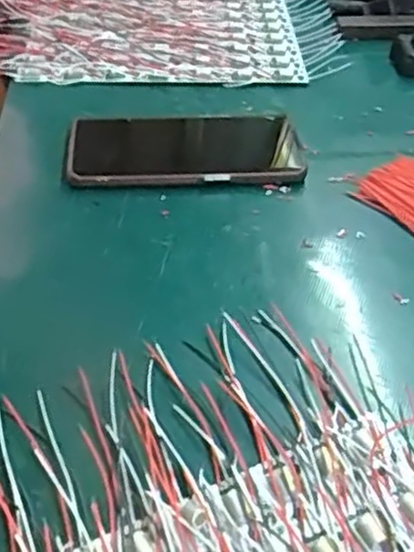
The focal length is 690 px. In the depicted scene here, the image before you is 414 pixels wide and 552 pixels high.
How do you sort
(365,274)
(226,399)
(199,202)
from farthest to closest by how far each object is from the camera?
(199,202), (365,274), (226,399)

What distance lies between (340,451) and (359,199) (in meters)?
0.20

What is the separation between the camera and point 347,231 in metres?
0.44

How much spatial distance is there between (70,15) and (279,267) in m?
0.34

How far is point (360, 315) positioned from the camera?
394 millimetres

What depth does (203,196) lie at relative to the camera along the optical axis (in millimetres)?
469

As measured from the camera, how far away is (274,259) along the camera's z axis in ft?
1.41

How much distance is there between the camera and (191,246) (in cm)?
43.6

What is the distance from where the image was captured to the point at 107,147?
1.597 feet

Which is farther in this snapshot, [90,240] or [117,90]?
[117,90]

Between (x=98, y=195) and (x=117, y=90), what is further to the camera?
(x=117, y=90)

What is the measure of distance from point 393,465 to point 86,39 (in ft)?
1.46

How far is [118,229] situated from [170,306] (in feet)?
0.24

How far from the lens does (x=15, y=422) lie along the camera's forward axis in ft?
1.12

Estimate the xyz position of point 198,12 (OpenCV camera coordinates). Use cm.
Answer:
(-0.9, -25.2, 64.2)

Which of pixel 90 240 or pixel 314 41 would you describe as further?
pixel 314 41

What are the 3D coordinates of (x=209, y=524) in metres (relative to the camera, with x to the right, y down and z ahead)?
(0.001, 0.102, 0.300)

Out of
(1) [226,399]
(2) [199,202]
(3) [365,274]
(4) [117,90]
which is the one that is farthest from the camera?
(4) [117,90]

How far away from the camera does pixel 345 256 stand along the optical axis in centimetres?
43.0

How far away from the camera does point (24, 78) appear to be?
56.9cm

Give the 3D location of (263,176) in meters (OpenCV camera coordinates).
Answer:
(0.039, -0.069, 0.471)

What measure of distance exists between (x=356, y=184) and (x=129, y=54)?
0.24 m

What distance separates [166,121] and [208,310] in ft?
0.59
